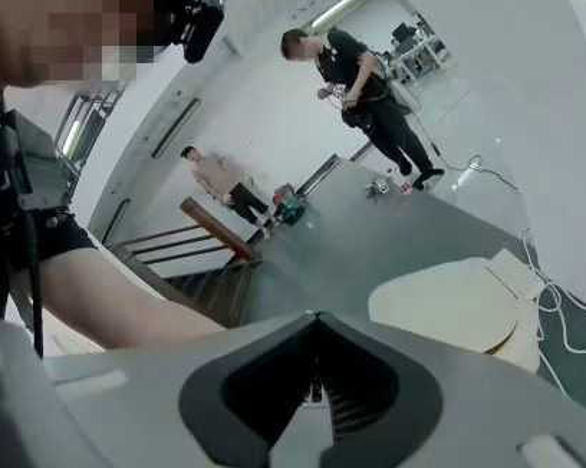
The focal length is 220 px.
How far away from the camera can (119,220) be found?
3.824 meters

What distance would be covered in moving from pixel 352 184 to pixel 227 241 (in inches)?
73.26

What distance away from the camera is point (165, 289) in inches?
70.14

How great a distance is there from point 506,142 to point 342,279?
3.932 feet

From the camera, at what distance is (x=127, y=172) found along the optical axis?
3.424 m

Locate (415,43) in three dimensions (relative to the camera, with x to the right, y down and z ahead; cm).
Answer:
(246.4, -393.6, 307.0)

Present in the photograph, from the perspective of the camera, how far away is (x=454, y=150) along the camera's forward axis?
5.304 ft

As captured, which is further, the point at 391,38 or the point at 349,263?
the point at 391,38

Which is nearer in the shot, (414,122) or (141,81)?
(141,81)

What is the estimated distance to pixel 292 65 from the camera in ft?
10.112

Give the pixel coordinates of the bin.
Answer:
[477, 300]

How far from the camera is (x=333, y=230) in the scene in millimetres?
1932

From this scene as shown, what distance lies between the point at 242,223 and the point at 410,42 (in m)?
5.192

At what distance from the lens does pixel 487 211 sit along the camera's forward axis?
1.025 m

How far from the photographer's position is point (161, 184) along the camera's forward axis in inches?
146.78

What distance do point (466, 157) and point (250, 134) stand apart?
3229mm

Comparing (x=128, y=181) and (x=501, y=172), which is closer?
(x=501, y=172)

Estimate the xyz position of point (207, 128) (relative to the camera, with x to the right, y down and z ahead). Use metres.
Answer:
(-1.520, -1.786, 3.432)
